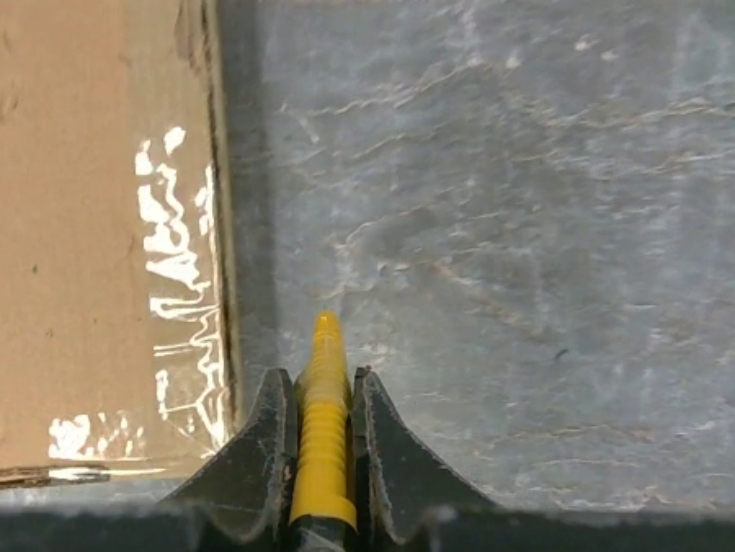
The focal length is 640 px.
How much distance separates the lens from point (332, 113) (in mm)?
222

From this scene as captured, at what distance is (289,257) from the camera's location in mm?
224

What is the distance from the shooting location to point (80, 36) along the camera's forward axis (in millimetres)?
177

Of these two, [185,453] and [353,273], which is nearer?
[185,453]

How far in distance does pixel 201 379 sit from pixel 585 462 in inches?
5.97

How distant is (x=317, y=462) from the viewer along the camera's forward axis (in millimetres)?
99

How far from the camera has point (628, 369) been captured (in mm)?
246

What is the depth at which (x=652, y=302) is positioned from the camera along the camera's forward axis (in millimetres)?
245

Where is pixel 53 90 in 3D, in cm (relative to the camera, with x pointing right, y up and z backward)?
(-8.8, 5.2, -17.7)

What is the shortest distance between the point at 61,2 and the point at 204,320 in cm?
9.7

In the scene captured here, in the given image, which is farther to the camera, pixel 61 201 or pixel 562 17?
pixel 562 17

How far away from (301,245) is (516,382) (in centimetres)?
9.5

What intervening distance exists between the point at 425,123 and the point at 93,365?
0.445 feet

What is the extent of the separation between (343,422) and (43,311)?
0.370 ft

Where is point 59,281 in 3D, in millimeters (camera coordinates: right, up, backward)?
(-90, -2, -182)

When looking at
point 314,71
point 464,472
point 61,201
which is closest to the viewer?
point 61,201

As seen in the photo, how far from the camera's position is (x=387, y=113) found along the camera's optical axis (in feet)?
0.738

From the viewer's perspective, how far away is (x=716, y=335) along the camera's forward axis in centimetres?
25.0

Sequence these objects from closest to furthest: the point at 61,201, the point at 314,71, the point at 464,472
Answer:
the point at 61,201, the point at 314,71, the point at 464,472

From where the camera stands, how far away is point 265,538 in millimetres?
59

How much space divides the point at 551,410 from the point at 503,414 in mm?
19

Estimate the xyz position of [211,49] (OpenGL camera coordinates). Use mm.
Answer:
(-49, 71, -202)

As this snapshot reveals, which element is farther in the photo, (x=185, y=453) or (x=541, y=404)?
(x=541, y=404)
